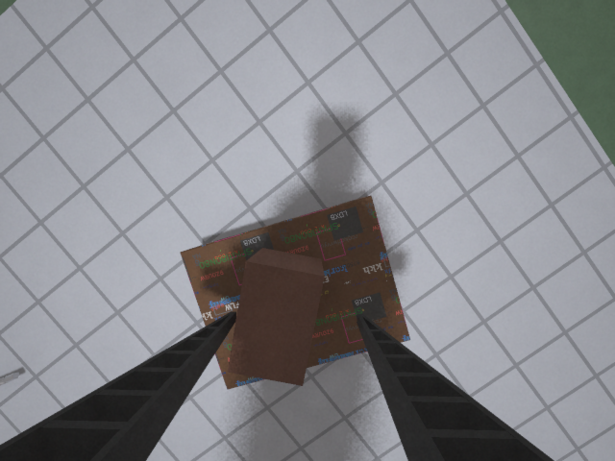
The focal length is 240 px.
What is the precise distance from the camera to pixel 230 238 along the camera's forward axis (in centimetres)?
17.8

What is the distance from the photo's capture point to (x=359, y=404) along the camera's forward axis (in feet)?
0.753

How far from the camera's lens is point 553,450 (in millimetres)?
231

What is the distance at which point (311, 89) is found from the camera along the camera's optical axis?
20.5 centimetres

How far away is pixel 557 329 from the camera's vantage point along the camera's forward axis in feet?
0.724

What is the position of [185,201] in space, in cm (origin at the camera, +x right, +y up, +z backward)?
(-10.8, 2.6, -21.5)

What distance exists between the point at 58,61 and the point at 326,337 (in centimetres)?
31.9

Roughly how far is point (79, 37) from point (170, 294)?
0.231m

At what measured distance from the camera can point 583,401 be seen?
0.743ft

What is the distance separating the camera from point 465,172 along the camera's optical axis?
8.24 inches

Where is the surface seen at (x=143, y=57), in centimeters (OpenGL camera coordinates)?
(-13.8, 14.6, -20.5)

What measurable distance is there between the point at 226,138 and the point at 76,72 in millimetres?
138

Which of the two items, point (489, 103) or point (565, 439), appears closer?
point (489, 103)

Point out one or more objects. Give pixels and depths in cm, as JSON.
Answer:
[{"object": "box", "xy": [344, 285], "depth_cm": 18.0}, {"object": "block", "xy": [277, 316], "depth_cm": 13.5}]

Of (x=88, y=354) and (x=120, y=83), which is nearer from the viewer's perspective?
(x=120, y=83)

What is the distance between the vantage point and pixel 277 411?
9.11 inches
